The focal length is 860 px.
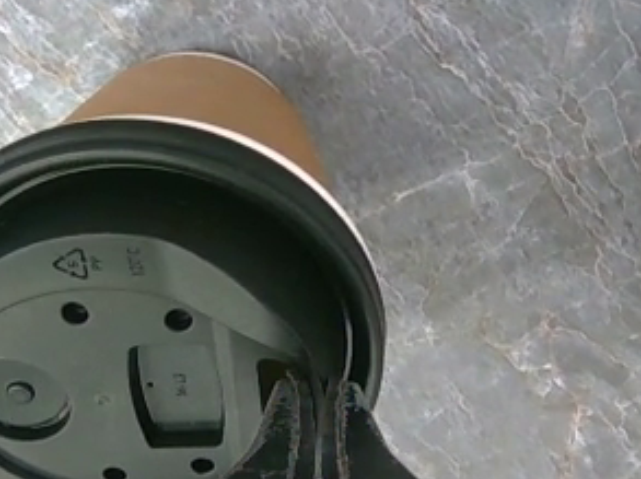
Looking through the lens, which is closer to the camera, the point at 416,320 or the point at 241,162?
the point at 241,162

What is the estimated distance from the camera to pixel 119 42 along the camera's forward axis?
9.25 inches

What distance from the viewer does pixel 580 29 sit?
0.733 feet

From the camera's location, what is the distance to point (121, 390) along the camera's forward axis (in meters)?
0.154

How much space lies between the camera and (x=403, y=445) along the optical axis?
296 mm

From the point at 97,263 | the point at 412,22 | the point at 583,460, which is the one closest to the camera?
the point at 97,263

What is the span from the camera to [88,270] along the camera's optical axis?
138mm

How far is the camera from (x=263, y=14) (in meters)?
0.228

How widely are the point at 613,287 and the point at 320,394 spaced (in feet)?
0.491

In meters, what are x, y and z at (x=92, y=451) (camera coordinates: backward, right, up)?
(-0.164, -0.044, -0.041)

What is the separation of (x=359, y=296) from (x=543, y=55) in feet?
0.355

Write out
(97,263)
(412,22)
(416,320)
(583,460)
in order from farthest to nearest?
(583,460)
(416,320)
(412,22)
(97,263)

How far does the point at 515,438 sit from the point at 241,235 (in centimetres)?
18.3

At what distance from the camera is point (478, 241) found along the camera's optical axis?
0.255 m

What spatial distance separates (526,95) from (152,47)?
10.2 centimetres

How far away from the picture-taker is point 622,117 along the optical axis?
0.233 metres

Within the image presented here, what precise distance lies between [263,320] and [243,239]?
1.4 centimetres

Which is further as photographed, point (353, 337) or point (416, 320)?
point (416, 320)

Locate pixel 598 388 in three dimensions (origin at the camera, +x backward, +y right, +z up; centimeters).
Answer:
(-27.7, 9.1, -4.9)

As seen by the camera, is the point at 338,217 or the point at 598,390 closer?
the point at 338,217

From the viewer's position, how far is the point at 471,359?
276 mm

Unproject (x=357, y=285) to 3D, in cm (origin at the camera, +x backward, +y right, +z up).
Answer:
(-15.2, 0.7, -0.8)

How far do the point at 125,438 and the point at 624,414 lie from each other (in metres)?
0.185
